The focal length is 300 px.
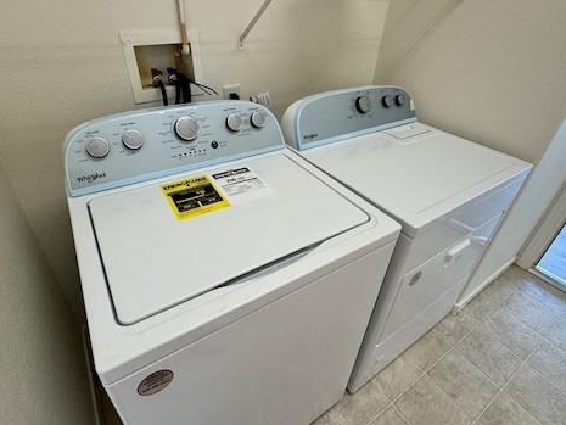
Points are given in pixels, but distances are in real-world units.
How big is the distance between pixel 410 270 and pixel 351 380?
73cm

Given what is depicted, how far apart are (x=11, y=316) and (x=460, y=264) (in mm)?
1523

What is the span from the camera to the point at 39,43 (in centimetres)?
89

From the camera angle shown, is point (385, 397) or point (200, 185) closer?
point (200, 185)

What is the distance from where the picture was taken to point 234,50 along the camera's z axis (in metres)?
1.23

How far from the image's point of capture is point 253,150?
1.11 metres

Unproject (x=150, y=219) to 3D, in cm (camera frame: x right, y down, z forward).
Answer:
(-35, 2, 79)

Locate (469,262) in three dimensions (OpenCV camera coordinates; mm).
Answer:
(819, 214, 1365)

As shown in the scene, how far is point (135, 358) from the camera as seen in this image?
0.52 m

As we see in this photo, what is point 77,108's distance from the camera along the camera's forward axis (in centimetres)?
104

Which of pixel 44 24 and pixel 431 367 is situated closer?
pixel 44 24

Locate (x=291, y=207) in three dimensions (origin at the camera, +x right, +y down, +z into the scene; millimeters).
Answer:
(23, -17, 858)

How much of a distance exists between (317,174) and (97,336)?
74cm

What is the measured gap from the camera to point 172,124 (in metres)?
0.95

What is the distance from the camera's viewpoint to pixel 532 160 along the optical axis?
50.1 inches

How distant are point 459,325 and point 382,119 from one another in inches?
49.5

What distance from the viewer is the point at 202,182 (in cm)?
94

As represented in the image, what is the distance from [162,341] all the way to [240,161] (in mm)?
677

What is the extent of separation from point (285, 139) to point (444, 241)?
2.28 feet

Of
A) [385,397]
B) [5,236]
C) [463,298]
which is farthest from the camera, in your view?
[463,298]

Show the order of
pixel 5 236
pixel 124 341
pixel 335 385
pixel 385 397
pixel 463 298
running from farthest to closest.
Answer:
pixel 463 298, pixel 385 397, pixel 335 385, pixel 5 236, pixel 124 341

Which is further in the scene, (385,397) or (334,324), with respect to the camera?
(385,397)

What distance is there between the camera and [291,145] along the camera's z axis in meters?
1.22
